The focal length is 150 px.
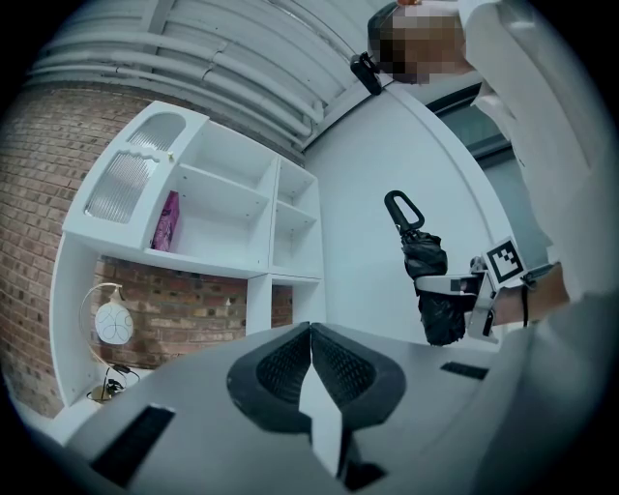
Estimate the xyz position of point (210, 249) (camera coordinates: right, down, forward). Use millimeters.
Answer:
(-475, 8, 615)

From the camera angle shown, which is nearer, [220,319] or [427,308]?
[427,308]

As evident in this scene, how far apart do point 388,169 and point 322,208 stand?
549 mm

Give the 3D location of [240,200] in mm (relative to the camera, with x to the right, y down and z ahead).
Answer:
(-325, -221, 622)

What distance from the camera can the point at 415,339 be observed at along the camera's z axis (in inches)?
19.39

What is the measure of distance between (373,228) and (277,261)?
0.585 metres

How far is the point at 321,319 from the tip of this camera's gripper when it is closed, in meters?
0.637

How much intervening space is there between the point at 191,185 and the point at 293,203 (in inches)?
27.21

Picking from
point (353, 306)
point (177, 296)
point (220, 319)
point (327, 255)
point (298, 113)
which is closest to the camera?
point (177, 296)

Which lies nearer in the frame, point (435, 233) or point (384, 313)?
point (435, 233)

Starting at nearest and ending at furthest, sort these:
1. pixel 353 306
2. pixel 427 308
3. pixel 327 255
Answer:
pixel 427 308
pixel 353 306
pixel 327 255

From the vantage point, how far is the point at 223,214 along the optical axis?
0.696 meters

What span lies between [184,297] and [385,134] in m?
1.509

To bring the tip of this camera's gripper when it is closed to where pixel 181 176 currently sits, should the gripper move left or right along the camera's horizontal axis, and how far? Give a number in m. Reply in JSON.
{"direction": "left", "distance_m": 0.512}

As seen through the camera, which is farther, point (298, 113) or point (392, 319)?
point (298, 113)

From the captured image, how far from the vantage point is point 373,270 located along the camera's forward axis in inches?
28.49

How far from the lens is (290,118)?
1.004 meters

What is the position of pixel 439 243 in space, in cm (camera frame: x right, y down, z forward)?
(25.0, -1.0, 22.9)

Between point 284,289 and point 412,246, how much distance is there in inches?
31.90

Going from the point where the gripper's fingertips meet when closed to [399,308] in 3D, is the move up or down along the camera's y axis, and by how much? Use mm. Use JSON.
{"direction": "down", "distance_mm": 227}

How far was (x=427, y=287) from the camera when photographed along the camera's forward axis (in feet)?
0.675

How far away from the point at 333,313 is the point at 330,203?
777mm

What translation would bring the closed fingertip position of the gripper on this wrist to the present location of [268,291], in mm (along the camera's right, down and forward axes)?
(-166, 110, 414)

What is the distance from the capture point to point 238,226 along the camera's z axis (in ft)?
2.426

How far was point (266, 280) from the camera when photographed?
1.765 feet

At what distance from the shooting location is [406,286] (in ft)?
1.914

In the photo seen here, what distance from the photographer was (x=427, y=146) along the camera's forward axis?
56.6 cm
